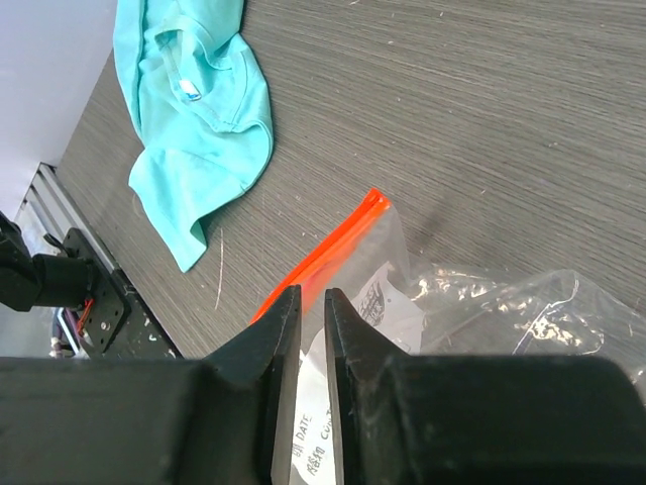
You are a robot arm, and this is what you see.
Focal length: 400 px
[request] closer one? pixel (x=334, y=258) / pixel (x=457, y=330)
[reply] pixel (x=334, y=258)
[request] Need depth of pixel (x=645, y=180) from the camera. Report lengths in mm. Digits only.
[reply] 213
[request] How far back from the lens is pixel (x=471, y=202) (mm)? Digits only.
[reply] 263
[request] Guess how far pixel (x=285, y=151) is from the lens. Report lengths in mm. Digits only.
[reply] 365
[request] How much distance separates the camera from pixel (x=495, y=340) (mm)? Digits only.
[reply] 241
[request] Estimate the true distance between pixel (x=471, y=202) and pixel (x=285, y=151). Report lengths in mm. Digits only.
[reply] 177
